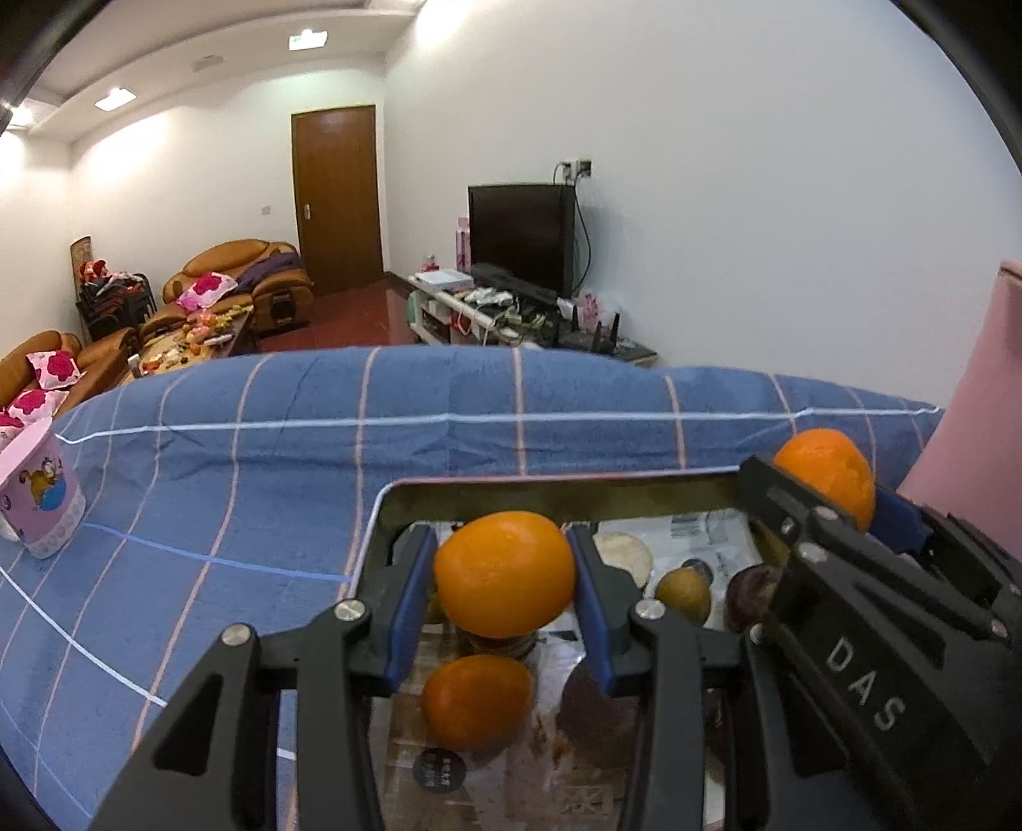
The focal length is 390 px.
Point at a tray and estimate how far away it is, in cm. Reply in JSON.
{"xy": [575, 493], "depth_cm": 17.3}
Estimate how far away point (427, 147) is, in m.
2.372
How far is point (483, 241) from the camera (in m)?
1.765
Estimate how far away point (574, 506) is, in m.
0.178
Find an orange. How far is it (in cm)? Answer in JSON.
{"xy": [505, 573], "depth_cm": 9.2}
